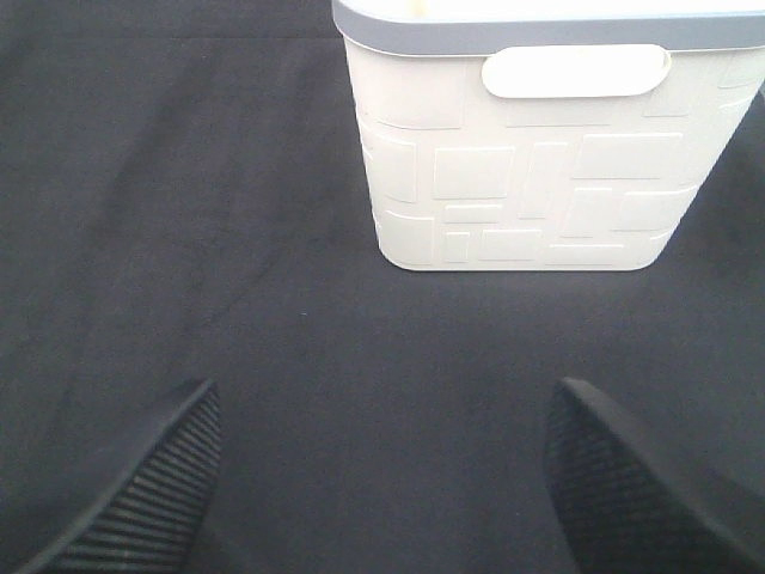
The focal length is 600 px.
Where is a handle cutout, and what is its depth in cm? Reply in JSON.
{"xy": [574, 71], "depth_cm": 32.4}
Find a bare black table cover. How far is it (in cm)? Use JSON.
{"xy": [181, 215], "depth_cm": 53.6}
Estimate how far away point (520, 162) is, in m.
0.38
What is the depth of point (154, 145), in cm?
60.5
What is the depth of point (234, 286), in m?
0.48
